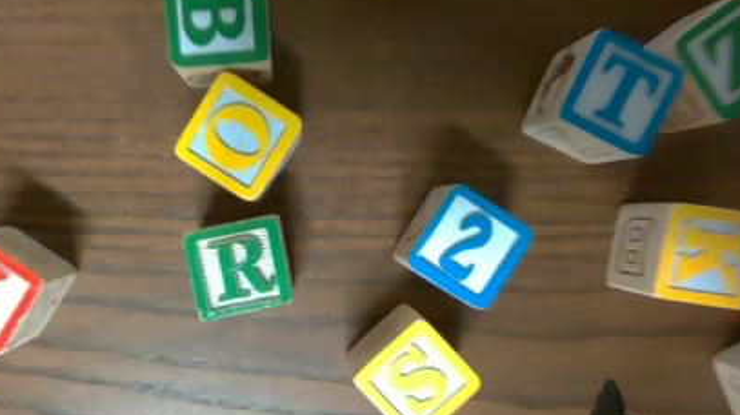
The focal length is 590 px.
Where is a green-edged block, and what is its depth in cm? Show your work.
Pixel: (235, 252)
Edge pixels: (191, 278), (285, 258)
Size in pixels = sqrt((285 - 191)**2 + (278 - 258)**2) = 96 px
True size ~ 3.0 cm
Distance from the camera = focal length * true size / size in pixels = 590 * 3.0 / 96 = 18.4 cm
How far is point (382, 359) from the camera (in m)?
0.186
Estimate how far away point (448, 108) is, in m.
0.209
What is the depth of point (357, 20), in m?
0.206
